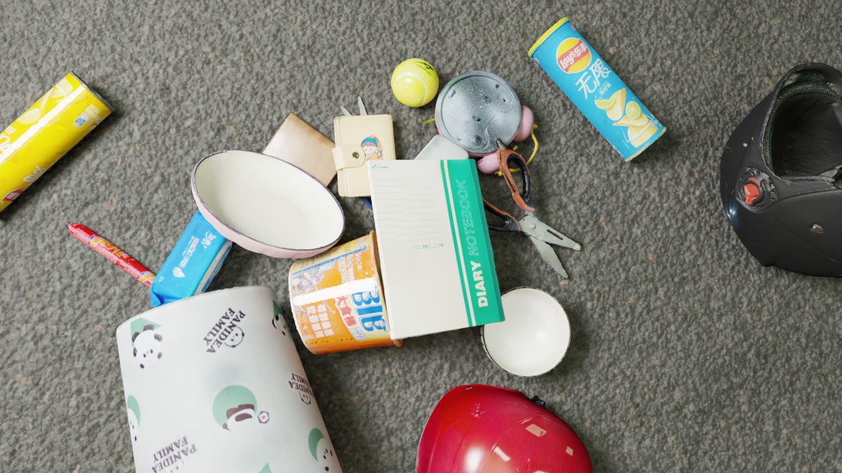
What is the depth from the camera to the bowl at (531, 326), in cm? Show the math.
Edge pixels: (481, 331), (570, 331)
Physical span across the line of sight ≈ 12.0 cm
Apparent span = 570 - 481 = 89 px
Focal length ≈ 600 px
Depth = focal length * physical span / apparent span = 600 * 12.0 / 89 = 80.9 cm
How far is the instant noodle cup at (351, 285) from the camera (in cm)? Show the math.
Edge pixels: (371, 231), (398, 346)
Physical span across the line of sight ≈ 15.0 cm
Apparent span = sqrt((398 - 371)^2 + (346 - 231)^2) = 118 px
Depth = focal length * physical span / apparent span = 600 * 15.0 / 118 = 76.3 cm
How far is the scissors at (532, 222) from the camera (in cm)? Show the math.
Edge pixels: (497, 139), (567, 278)
Physical span across the line of sight ≈ 20.8 cm
Apparent span = sqrt((567 - 497)^2 + (278 - 139)^2) = 156 px
Depth = focal length * physical span / apparent span = 600 * 20.8 / 156 = 80.0 cm
